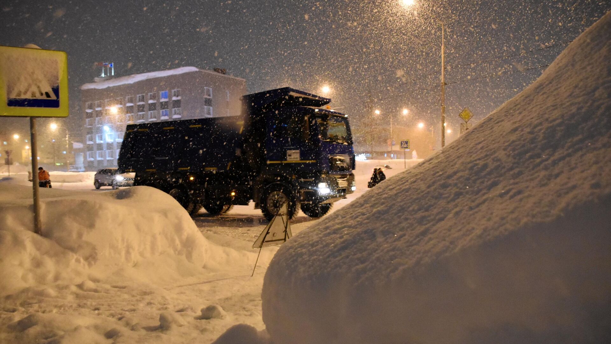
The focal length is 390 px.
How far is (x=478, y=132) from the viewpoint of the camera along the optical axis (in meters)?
2.75

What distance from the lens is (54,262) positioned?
4695 mm

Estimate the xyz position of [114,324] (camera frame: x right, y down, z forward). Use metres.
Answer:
(-1.81, 1.45, 3.70)

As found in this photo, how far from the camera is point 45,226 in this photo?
5.00 metres

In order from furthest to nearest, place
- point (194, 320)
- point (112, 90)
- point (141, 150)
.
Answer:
point (112, 90) → point (141, 150) → point (194, 320)

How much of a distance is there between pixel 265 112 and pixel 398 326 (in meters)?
9.84

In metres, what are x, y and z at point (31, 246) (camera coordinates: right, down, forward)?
(-3.28, 0.89, 4.67)

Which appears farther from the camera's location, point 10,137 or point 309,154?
point 10,137

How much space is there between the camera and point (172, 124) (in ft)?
42.7

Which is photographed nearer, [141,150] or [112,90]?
[141,150]

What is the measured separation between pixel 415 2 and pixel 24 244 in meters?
17.0

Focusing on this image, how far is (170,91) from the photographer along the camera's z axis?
200 feet

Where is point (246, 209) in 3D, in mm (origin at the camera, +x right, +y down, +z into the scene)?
(-2423, 1514, 15930)

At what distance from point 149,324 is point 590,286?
3610mm

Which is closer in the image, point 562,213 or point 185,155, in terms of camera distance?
point 562,213

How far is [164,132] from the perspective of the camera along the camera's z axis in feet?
42.7

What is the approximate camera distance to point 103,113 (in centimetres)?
6781

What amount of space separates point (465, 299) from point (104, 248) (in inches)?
191

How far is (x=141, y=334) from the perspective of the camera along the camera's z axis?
3516 mm

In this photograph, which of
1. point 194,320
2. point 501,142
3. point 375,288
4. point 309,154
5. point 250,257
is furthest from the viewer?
point 309,154

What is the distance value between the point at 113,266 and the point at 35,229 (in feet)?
3.38

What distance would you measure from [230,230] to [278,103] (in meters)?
3.78

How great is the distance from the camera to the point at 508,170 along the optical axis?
6.69 ft
